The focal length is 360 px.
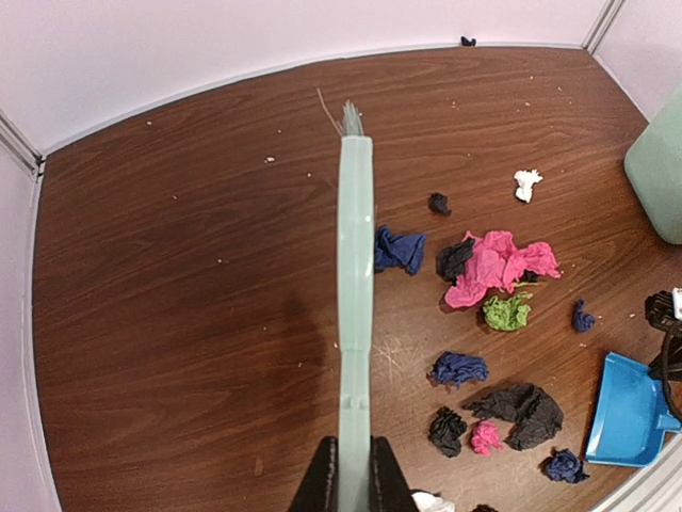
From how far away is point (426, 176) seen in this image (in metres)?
0.42

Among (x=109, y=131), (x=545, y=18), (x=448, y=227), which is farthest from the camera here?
(x=545, y=18)

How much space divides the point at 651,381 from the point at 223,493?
51.3cm

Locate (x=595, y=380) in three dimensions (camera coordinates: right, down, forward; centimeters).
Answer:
(28.2, 13.1, 33.3)

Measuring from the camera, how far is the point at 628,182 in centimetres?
44.8

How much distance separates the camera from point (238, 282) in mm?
362

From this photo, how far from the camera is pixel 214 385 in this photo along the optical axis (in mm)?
320

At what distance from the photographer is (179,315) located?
1.132 ft

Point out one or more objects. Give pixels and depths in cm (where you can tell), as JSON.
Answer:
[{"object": "mint-green bin", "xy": [660, 172]}, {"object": "mint-green brush", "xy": [354, 277], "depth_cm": 10.0}]

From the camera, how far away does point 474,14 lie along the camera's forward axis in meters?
0.51

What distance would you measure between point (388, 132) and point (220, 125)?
0.23 metres

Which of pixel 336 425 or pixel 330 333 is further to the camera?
pixel 330 333

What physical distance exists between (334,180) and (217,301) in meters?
0.19

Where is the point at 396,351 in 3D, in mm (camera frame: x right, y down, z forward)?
(46, 83, 341)

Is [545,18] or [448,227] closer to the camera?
[448,227]

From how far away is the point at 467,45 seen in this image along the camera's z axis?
22.13 inches

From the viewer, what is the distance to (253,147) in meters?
0.43

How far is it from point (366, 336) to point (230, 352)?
0.27 meters
